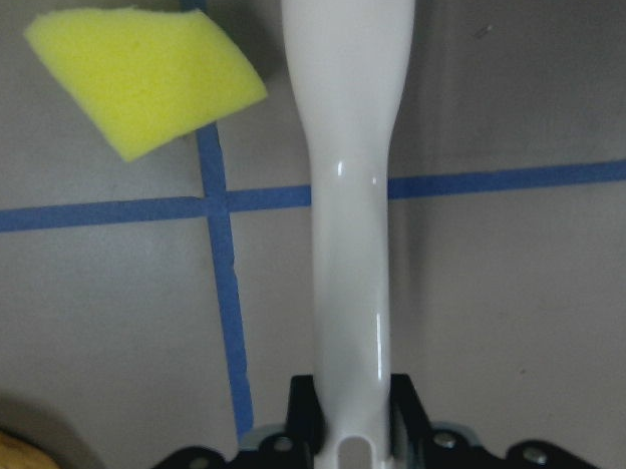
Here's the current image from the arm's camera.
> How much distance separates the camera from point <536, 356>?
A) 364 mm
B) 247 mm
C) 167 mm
B
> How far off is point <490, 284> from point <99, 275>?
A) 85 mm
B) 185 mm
B
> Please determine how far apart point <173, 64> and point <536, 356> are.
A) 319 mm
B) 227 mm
B
